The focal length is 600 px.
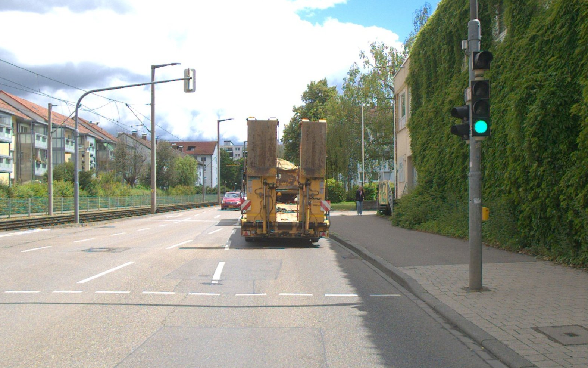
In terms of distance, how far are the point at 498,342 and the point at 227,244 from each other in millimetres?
13045

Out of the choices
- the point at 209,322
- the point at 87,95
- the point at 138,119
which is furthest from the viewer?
the point at 138,119

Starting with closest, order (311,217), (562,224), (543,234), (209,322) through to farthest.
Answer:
1. (209,322)
2. (562,224)
3. (543,234)
4. (311,217)

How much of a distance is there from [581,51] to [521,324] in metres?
6.96

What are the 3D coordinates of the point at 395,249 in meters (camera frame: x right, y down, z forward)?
(2.59, 1.59, 15.32)

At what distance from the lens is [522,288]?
912 centimetres

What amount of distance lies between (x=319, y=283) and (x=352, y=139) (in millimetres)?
38787

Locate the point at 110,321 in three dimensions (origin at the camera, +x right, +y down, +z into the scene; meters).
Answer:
(-2.24, 1.59, 7.34)

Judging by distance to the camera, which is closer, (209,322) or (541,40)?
(209,322)

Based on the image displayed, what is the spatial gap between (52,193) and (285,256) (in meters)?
30.1

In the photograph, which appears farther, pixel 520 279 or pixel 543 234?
pixel 543 234

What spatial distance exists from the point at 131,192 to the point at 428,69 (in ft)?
157

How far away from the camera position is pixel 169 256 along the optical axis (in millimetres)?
14864

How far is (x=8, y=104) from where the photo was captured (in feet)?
210

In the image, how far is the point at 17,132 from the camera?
60618 millimetres

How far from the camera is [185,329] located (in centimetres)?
703

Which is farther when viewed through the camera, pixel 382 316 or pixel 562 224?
pixel 562 224

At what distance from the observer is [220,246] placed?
17.9 m

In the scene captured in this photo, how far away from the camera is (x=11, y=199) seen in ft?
131

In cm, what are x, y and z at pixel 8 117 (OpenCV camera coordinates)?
(-2556, -565, 5435)

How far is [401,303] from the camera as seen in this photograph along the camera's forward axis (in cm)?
871

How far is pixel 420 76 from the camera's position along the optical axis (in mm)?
29163

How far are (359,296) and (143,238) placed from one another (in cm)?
1274
